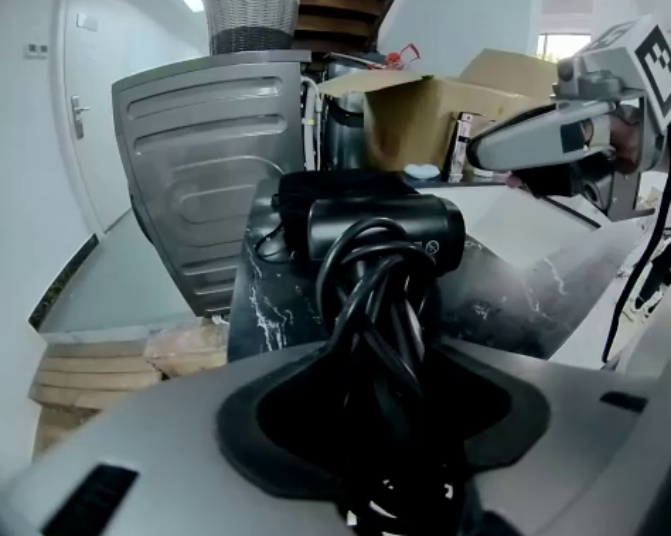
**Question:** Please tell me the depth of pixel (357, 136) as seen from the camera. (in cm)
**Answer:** 127.9 centimetres

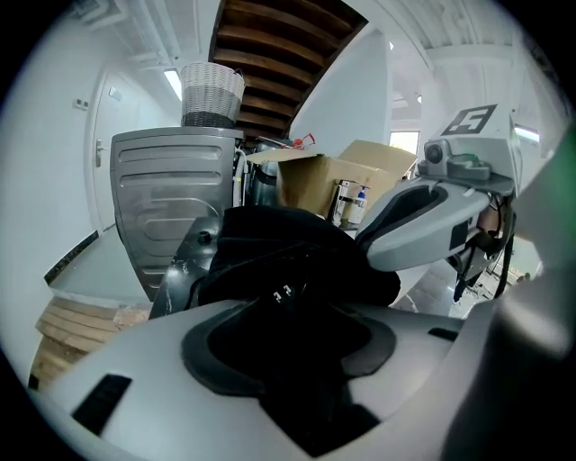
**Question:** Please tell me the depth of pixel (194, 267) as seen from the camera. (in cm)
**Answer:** 17.9 centimetres

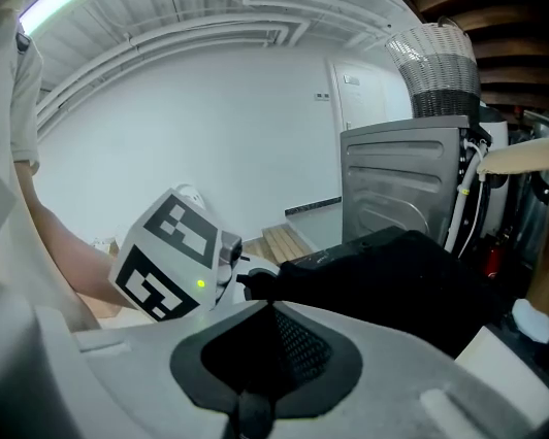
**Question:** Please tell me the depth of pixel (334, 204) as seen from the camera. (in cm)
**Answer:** 228.7 centimetres

